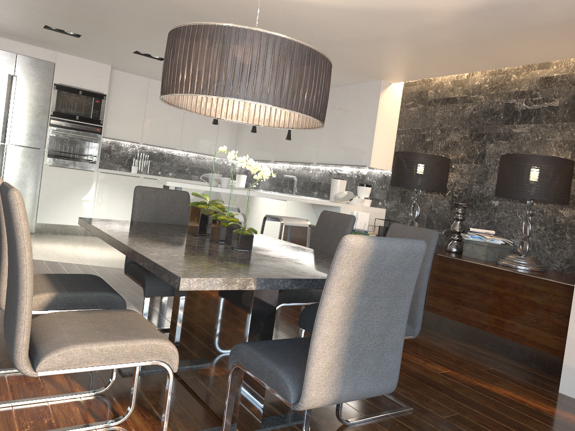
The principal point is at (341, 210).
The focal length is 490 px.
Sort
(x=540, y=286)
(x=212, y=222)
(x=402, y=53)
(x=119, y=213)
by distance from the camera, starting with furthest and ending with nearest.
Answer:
(x=119, y=213) > (x=402, y=53) > (x=540, y=286) > (x=212, y=222)

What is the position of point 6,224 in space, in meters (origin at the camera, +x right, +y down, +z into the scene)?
(-1.08, 0.04, 1.59)

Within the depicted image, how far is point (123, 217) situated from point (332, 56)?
4.31m

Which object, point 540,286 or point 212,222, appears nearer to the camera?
point 212,222

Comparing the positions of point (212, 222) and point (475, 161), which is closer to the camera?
point (212, 222)

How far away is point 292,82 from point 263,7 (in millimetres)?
2171

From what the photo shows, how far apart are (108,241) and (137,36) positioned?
395 cm

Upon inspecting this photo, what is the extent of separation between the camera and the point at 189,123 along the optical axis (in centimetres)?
816

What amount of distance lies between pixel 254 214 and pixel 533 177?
4.32 m

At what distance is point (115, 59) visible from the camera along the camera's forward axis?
670 cm

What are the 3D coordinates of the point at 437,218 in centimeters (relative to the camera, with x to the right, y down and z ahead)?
(104, 8, 542)

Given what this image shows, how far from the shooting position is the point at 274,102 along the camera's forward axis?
6.92 ft

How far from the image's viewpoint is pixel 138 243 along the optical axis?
6.80 ft

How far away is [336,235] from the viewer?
3.22 m

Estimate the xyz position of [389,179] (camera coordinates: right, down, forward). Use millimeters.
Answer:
(582, -376, 6038)

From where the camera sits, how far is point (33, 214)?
22.1 ft

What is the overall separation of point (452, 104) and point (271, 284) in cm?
420

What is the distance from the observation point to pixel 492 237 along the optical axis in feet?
14.4

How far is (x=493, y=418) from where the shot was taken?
2.65 meters

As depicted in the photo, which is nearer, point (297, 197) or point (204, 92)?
point (204, 92)

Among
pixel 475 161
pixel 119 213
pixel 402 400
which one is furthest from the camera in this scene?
pixel 119 213

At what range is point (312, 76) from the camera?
222cm

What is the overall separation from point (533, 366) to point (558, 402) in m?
0.66
